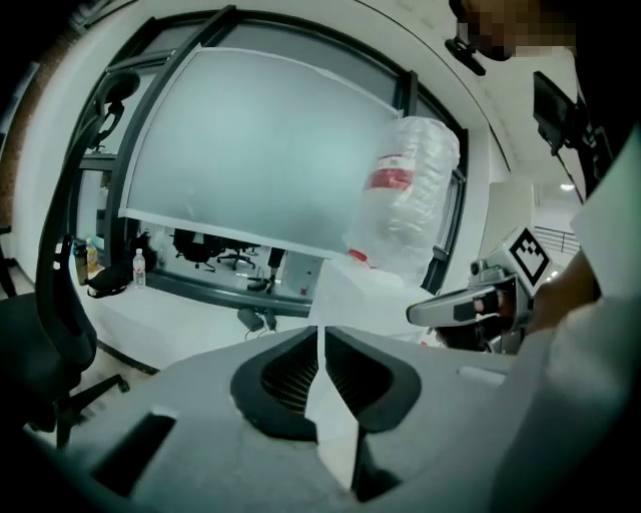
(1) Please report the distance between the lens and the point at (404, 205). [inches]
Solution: 13.2 in
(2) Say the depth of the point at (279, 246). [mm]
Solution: 859 mm
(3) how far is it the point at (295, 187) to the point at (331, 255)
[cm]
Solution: 46.7 cm
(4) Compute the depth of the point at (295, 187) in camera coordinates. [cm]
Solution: 80.2 cm
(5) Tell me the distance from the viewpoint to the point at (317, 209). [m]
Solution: 0.870 m
